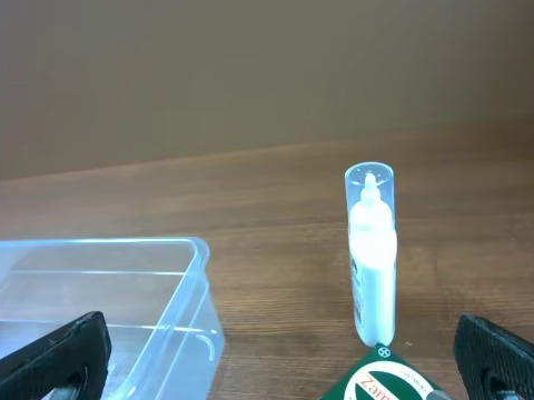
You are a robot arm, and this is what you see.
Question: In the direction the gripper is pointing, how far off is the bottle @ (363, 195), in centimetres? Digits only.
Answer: 12.2

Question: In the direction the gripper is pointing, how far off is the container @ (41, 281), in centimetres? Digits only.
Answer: 18.3

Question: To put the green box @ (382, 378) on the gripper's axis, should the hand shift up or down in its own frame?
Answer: down

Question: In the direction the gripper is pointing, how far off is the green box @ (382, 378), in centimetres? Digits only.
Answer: 8.5

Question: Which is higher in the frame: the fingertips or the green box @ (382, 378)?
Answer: the fingertips

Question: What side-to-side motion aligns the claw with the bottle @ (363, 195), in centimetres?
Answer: right 4.1

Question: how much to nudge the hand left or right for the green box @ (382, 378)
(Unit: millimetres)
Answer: right 56

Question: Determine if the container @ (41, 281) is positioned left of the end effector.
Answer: yep

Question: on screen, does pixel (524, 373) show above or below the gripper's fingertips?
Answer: below

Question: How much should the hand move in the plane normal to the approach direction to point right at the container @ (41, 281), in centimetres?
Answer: left 22.1; down 12.6

